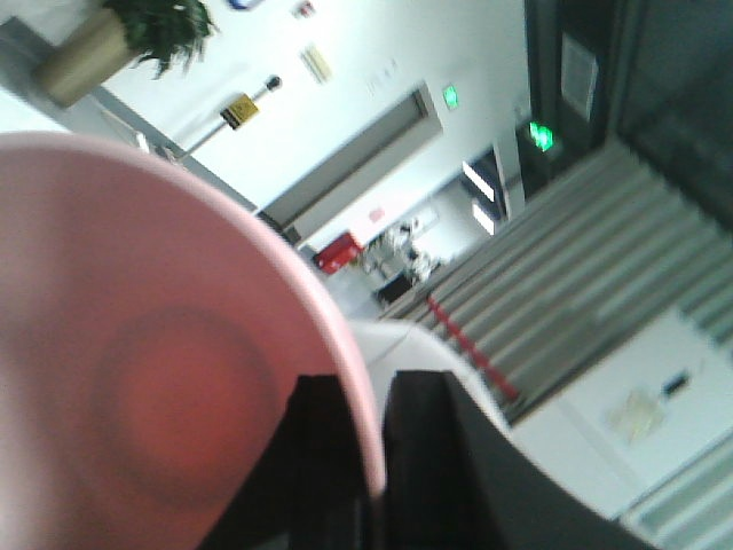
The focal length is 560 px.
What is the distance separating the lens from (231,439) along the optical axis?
0.153m

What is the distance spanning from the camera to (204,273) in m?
0.141

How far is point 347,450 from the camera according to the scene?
9.0 cm

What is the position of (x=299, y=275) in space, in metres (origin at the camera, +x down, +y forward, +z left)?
(0.003, 0.102, 0.012)

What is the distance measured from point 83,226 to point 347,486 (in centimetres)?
8.9

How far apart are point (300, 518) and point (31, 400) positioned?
0.108 metres

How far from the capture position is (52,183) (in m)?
0.118

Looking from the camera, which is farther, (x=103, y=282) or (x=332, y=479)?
(x=103, y=282)

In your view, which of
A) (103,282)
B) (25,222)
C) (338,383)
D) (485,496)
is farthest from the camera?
(103,282)

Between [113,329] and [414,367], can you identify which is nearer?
[113,329]

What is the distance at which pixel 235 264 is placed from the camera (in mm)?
133

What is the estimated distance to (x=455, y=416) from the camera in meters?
0.095

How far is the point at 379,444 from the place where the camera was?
0.094m

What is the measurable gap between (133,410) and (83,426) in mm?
14

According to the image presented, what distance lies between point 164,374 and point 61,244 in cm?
4.3

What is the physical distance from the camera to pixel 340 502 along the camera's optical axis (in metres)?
0.081

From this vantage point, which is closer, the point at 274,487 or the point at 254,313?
the point at 274,487

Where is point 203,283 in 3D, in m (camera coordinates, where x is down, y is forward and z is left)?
(0.006, 0.143, 0.041)

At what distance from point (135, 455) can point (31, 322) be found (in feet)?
0.148

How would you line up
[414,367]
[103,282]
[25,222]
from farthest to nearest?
[414,367] > [103,282] > [25,222]

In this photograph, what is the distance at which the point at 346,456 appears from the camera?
8.9cm

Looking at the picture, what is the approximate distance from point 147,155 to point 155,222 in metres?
0.025

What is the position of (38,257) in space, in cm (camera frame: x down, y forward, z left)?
(-0.1, 13.7, 7.8)
